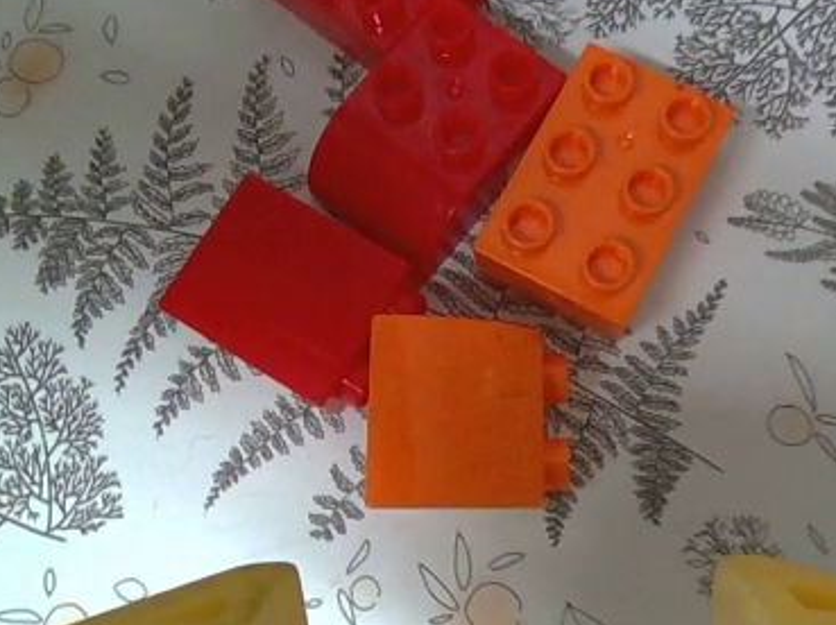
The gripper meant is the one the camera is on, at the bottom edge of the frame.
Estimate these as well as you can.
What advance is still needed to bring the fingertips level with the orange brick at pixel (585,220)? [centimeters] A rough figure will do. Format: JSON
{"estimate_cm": 8}
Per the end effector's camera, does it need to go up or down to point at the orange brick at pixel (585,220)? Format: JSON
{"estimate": "up"}
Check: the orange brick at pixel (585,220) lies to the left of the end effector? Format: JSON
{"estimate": false}
